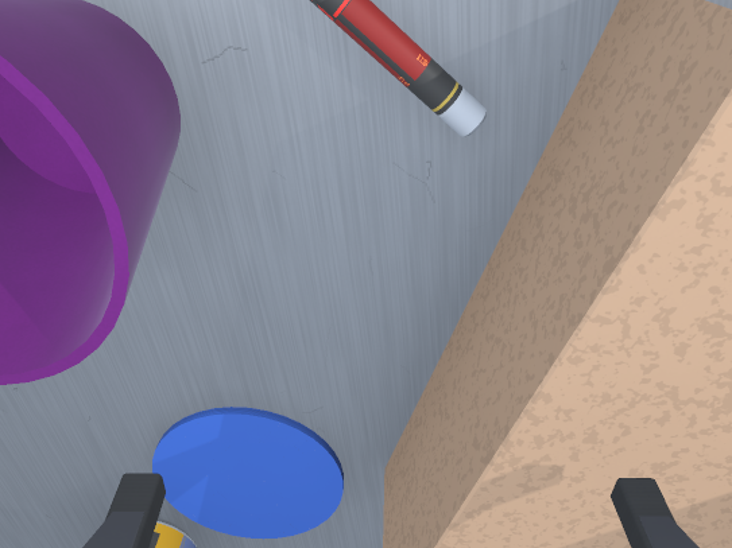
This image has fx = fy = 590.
From the lens, the coaster at x=248, y=473 is about 27.0 centimetres away.
The z-distance from the camera to the pen at x=355, y=15 is 15.6 centimetres.
The box at x=641, y=342 has a depth from the camera of 13.4 centimetres.
